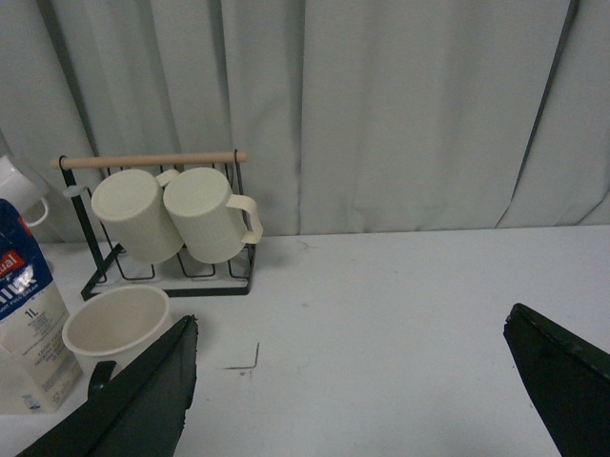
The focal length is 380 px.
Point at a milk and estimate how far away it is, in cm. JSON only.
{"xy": [29, 319], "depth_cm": 32.4}
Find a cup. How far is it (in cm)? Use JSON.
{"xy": [117, 328], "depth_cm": 40.1}
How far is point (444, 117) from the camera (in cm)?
50.1
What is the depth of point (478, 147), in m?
0.53
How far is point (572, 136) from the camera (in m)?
0.52
